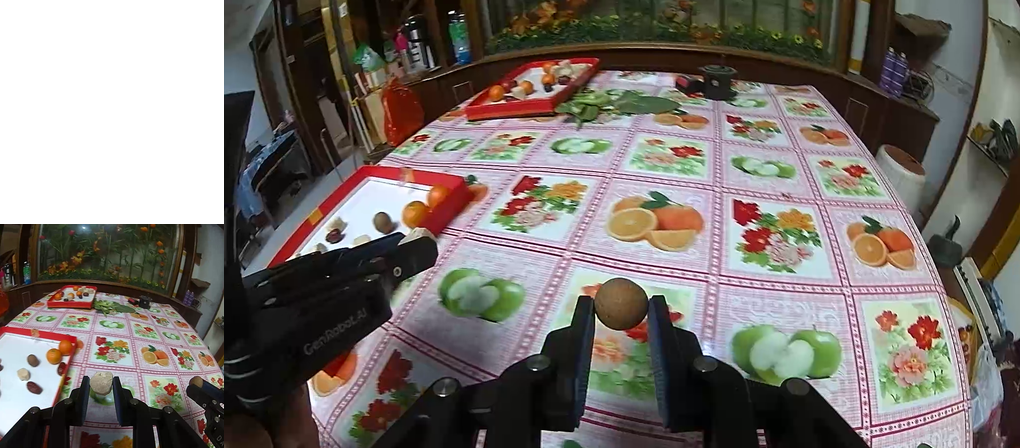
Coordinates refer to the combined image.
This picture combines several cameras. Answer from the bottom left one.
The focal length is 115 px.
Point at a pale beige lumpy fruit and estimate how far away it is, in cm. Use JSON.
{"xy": [101, 386], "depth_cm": 11.4}
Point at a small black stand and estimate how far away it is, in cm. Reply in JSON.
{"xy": [145, 302], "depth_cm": 50.7}
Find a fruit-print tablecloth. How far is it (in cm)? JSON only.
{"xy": [139, 336], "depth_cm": 33.1}
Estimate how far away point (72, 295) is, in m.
0.458
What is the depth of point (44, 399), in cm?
15.6
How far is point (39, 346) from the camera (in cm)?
24.4
